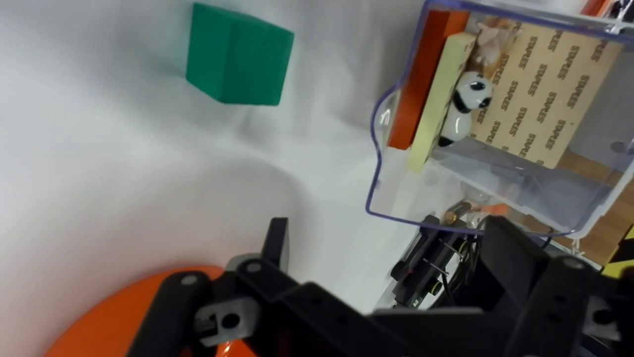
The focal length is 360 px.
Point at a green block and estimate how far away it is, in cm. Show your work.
Position in the image: (240, 46)
Edge pixels: (189, 48), (286, 69)
Span in the image = √((286 − 189)² + (69 − 48)²) = 99 px
True span ≈ 3.9 cm
Depth = focal length × true span ÷ span in the image = 360 × 3.9 ÷ 99 = 14.2 cm
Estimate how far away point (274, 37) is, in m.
0.137
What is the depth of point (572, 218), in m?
0.213
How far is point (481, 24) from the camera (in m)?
0.238
